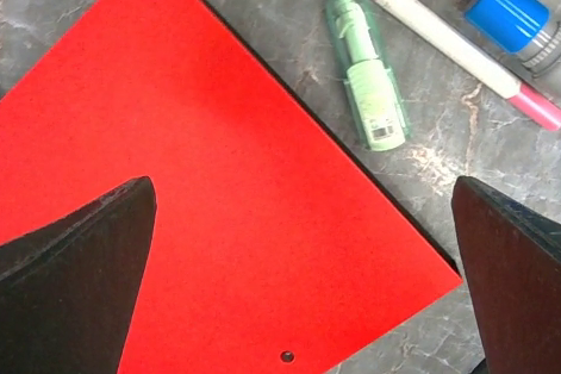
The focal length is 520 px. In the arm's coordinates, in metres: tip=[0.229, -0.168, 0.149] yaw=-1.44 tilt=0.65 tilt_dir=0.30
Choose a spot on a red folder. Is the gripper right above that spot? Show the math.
Red folder: at (292, 263)
Where the gripper would land: (336, 97)
Gap right in the picture: about -0.022 m
Gap up in the picture: about -0.089 m
Picture right, in the arm's axes = (cos(yaw), sin(yaw)) = (cos(-1.44), sin(-1.44)) = (0.130, -0.991)
Picture up, in the arm's axes = (-sin(yaw), cos(yaw)) = (0.991, 0.130)
Move = gap right * picture right + gap up * picture up = -0.022 * (0.130, -0.991) + (-0.089) * (0.991, 0.130) = (-0.091, 0.010) m
Goal = tip + move = (0.229, -0.168) + (-0.091, 0.010) = (0.138, -0.158) m
Distance to move = sqrt((-0.091)^2 + 0.010^2) = 0.092 m
Lined up (within 0.02 m)? 0.092 >= 0.02, so no
